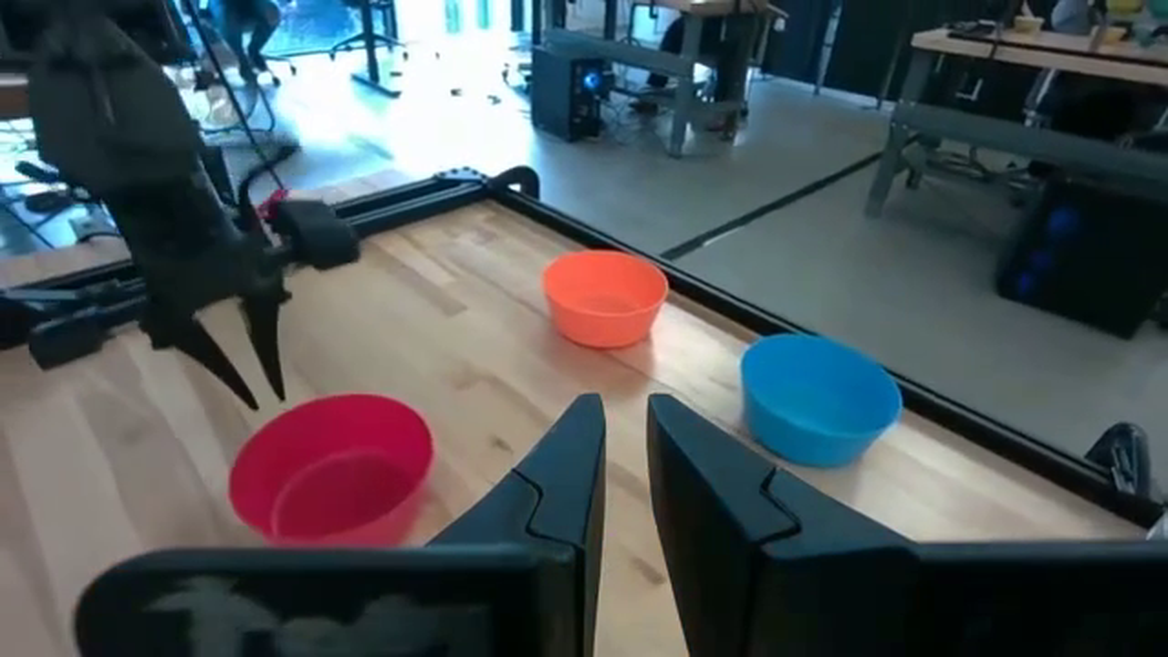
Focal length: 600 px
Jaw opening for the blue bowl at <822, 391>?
Roughly 115mm.
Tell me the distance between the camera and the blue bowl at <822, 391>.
Roughly 492mm.
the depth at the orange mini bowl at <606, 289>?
Roughly 608mm.
